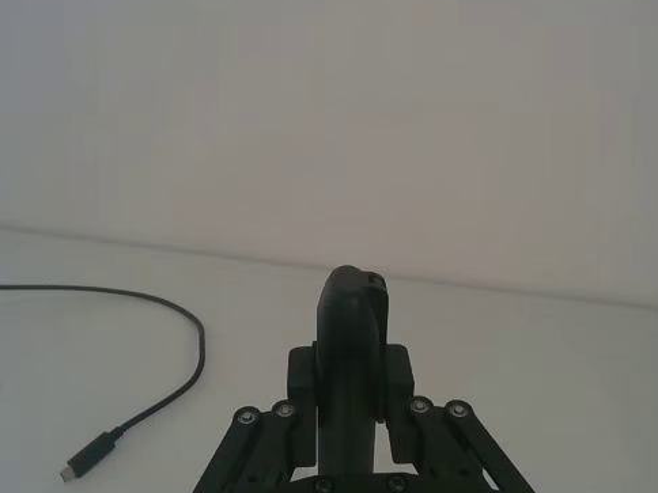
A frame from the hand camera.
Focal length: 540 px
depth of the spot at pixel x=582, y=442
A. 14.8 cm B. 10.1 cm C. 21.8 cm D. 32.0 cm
D.
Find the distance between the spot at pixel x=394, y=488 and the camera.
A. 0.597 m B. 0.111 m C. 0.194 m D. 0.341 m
B.
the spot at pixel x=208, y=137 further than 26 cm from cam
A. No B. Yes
B.
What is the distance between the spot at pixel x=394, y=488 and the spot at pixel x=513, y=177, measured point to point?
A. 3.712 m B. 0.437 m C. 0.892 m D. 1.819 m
B.
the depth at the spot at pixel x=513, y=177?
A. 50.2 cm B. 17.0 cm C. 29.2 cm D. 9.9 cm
A.
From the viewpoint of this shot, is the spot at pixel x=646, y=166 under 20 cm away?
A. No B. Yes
A.
